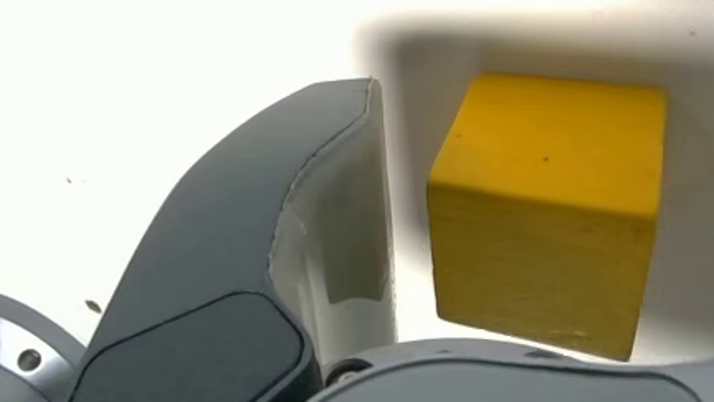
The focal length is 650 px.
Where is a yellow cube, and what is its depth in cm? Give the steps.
Pixel: (546, 177)
Edge pixels: (428, 200), (655, 225)
Span in the image = sqrt((655 - 428)^2 + (225 - 200)^2) = 228 px
Real span ≈ 3.9 cm
Depth = focal length * real span / span in the image = 650 * 3.9 / 228 = 11.1 cm
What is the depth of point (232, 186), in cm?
9.0
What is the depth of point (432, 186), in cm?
11.7
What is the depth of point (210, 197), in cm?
8.9
